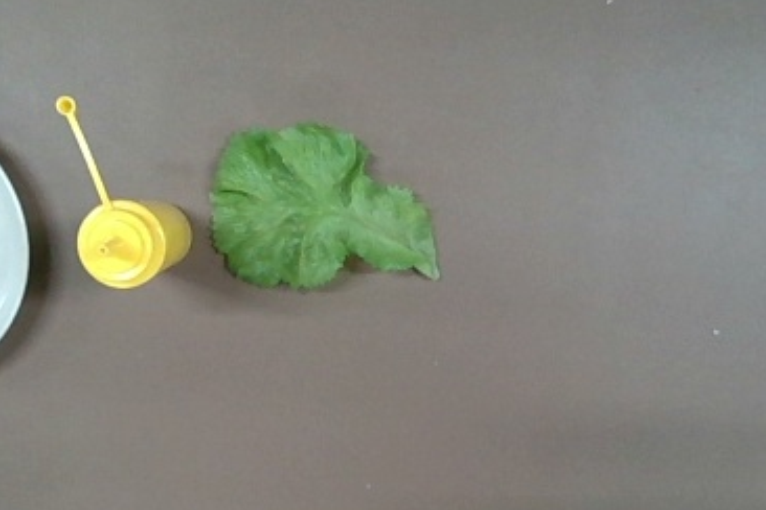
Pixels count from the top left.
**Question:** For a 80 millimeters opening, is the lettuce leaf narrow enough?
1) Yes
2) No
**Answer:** 2

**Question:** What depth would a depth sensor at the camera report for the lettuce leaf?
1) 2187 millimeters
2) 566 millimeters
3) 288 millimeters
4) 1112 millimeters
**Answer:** 2

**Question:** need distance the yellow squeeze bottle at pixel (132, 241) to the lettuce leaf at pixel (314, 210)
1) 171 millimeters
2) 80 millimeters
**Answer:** 1

